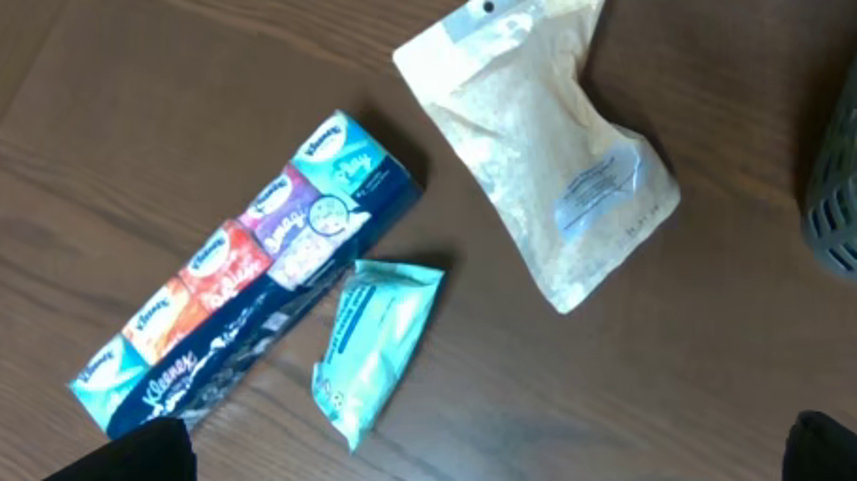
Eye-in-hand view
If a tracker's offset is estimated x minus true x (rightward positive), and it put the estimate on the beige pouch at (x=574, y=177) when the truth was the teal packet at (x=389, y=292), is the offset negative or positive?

positive

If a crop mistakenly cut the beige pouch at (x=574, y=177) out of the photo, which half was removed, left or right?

right

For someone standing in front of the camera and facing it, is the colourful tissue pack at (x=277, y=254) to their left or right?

right

